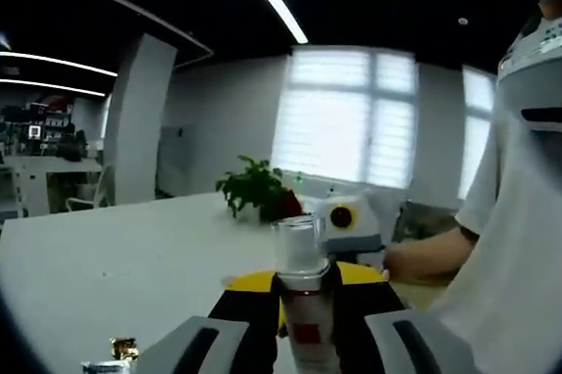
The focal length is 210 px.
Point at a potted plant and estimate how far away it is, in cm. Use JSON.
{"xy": [256, 187], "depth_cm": 105.1}
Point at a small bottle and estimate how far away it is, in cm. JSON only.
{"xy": [302, 262], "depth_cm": 10.4}
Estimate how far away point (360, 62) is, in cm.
238.7
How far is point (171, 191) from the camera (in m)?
3.151
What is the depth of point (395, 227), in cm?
226.2
